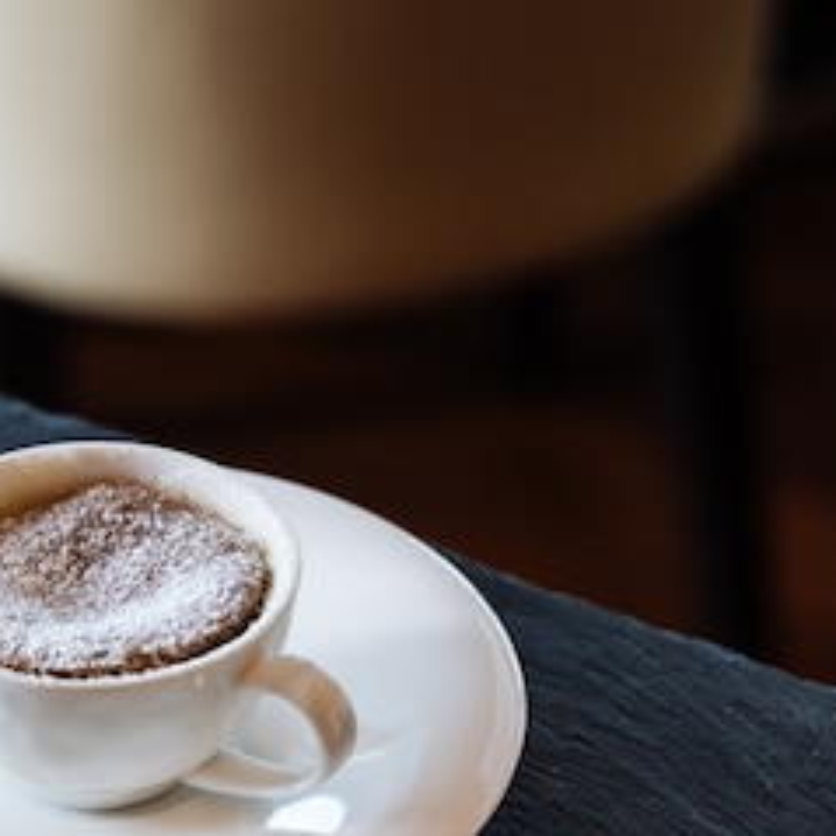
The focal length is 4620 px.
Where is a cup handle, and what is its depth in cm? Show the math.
Pixel: (313, 718)
Edge pixels: (222, 795), (337, 683)
Apparent size = √((337 − 222)² + (795 − 683)²) = 161 px
True size ≈ 3.0 cm
Depth = focal length × true size / apparent size = 4620 × 3.0 / 161 = 86.1 cm
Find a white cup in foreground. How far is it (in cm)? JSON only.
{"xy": [127, 697], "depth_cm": 84.5}
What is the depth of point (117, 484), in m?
0.912
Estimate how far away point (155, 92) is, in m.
1.264
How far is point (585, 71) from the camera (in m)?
1.269
